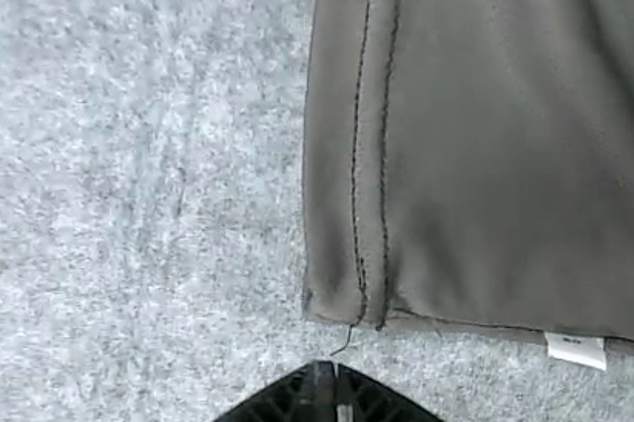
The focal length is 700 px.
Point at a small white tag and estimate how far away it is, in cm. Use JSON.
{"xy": [574, 353], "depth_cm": 19.3}
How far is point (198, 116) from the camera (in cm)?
17.3
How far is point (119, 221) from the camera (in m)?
0.181
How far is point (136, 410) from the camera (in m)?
0.197
